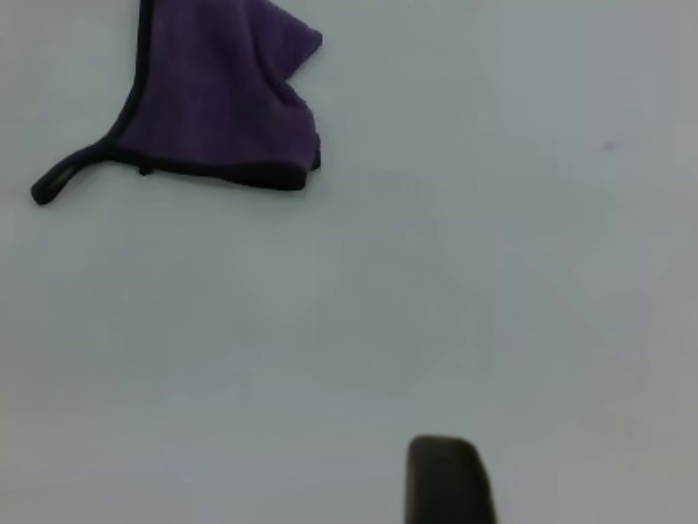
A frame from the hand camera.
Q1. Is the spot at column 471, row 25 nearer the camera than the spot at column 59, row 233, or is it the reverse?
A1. the spot at column 59, row 233

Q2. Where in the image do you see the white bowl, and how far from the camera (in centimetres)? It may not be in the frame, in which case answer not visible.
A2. not visible

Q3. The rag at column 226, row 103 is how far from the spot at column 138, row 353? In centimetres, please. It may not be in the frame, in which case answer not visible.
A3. 14.9 centimetres

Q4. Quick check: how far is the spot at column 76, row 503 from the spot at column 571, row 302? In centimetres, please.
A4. 25.1 centimetres

